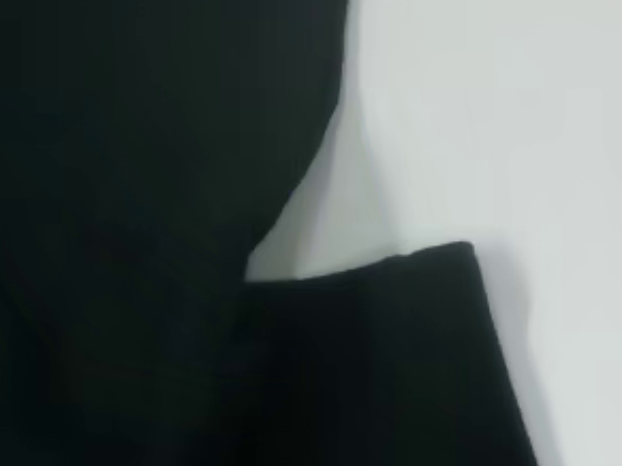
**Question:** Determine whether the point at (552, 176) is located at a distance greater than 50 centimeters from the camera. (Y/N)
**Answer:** N

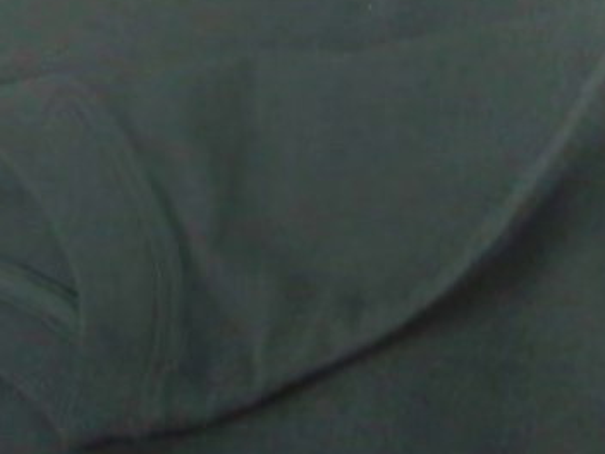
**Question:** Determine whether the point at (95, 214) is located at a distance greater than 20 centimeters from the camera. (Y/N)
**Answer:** Y

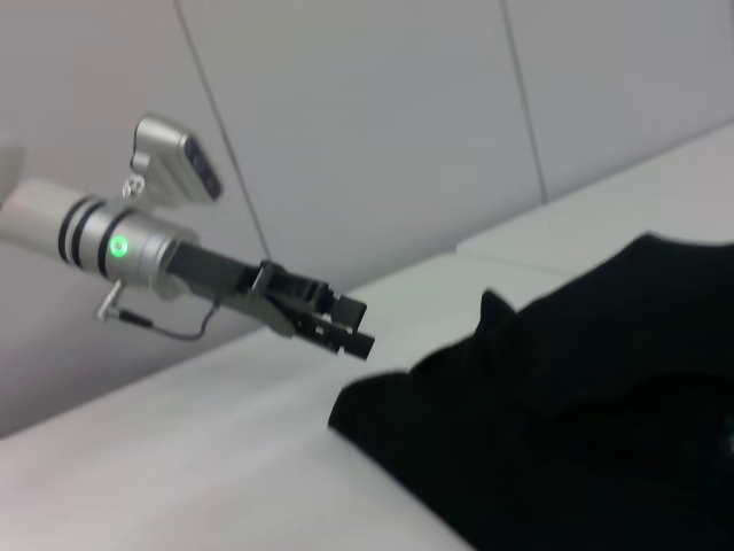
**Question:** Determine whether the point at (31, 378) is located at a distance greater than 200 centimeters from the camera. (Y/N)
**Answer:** N

